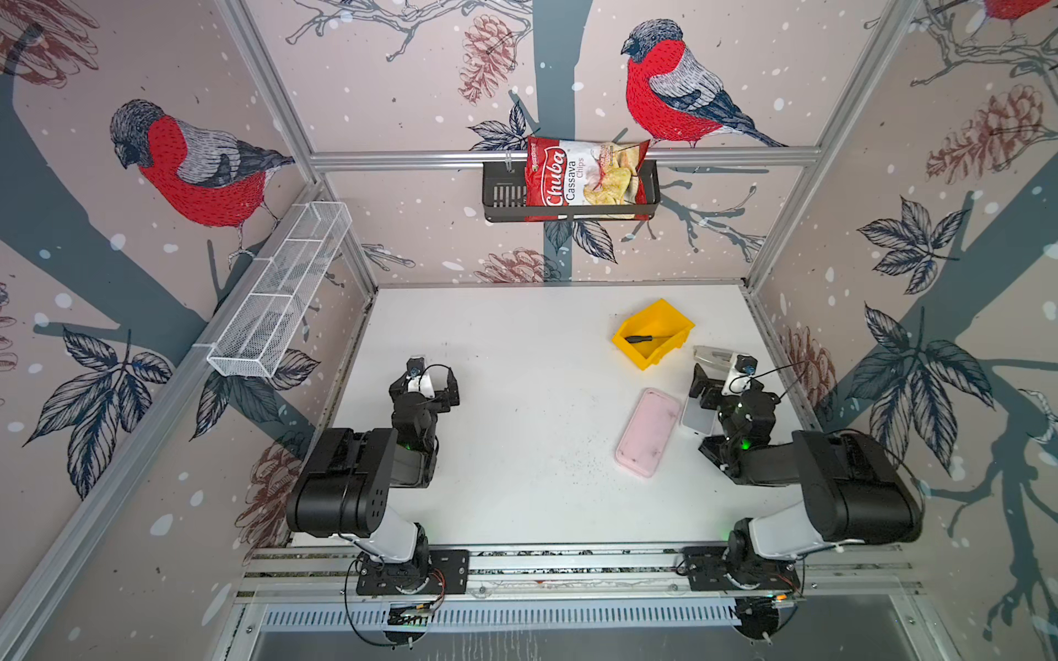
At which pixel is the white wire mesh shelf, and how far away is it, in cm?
(254, 343), 70.8 cm
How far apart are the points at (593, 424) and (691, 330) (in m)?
0.355
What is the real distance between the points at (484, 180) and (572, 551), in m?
0.803
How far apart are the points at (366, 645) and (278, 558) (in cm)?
25.1
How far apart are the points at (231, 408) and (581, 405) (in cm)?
70.8
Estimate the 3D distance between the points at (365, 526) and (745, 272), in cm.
120.7
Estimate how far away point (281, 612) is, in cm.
71.6
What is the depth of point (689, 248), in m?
1.197
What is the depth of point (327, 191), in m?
0.997
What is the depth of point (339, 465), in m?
0.527
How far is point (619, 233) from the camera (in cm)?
115.4
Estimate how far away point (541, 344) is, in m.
1.087
